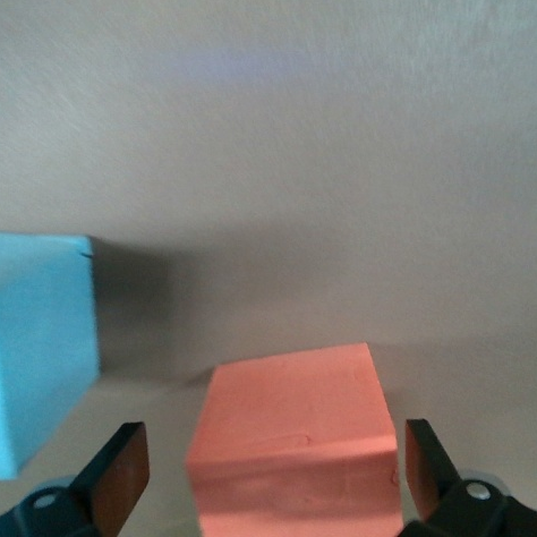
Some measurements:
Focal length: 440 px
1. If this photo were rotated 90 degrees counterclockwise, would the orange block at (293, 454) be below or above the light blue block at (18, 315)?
above
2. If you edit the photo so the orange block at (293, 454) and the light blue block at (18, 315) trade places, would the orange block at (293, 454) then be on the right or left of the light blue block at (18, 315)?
left
